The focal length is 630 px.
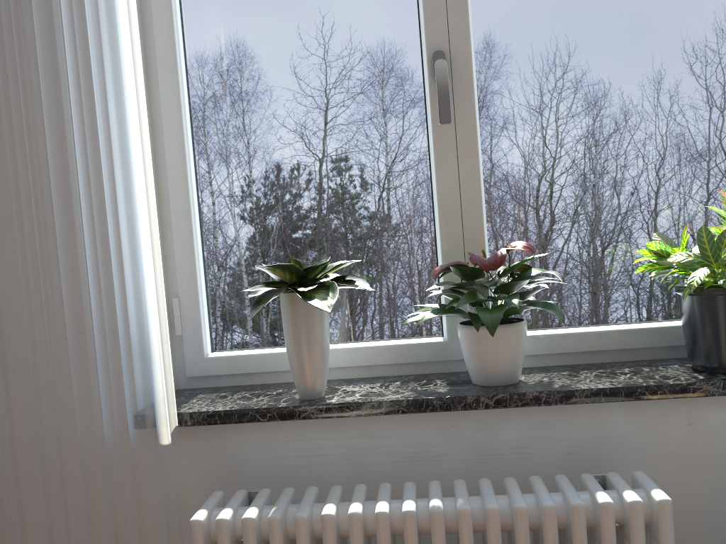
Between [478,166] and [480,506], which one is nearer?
[480,506]

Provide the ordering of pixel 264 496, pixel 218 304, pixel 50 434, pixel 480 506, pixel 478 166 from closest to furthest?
1. pixel 480 506
2. pixel 264 496
3. pixel 50 434
4. pixel 478 166
5. pixel 218 304

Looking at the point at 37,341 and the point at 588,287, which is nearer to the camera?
the point at 37,341

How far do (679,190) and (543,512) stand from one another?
87cm

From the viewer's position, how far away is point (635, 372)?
1.39 m

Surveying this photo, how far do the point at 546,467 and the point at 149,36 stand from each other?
139 cm

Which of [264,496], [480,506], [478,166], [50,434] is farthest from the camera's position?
[478,166]

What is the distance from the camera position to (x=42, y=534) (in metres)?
1.36

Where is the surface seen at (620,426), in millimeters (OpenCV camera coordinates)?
(532, 298, 1302)

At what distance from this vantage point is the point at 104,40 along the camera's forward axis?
1.27 metres

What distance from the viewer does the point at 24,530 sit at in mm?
1337

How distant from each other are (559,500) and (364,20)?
1180 mm

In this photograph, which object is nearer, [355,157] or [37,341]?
[37,341]

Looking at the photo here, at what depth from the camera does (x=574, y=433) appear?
1.31 meters

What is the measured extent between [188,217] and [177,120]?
0.80 feet

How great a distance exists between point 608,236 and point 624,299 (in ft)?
0.53

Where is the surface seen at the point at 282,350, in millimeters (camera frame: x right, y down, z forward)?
(-203, 170, 1586)

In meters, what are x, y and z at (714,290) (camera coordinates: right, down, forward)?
(0.71, 0.01, 1.28)

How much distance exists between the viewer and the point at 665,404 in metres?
1.29

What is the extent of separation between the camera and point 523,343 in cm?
136

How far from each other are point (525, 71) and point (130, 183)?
0.96m

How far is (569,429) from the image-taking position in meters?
1.31

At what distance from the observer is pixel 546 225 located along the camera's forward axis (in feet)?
5.06
